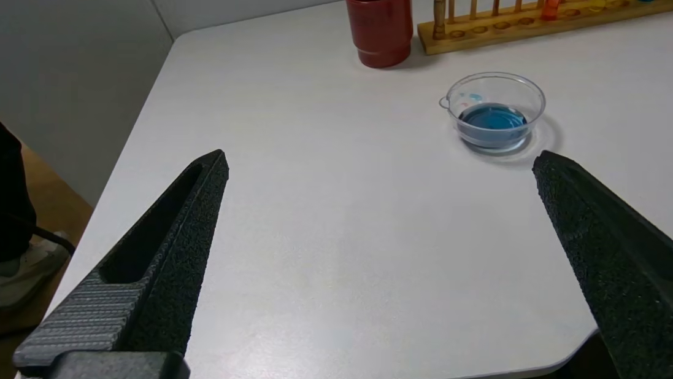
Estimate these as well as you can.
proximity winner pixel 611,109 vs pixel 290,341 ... Pixel 290,341
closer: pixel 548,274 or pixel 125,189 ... Pixel 548,274
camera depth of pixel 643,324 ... 7 cm
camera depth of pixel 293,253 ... 34 cm
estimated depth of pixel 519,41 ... 48 cm
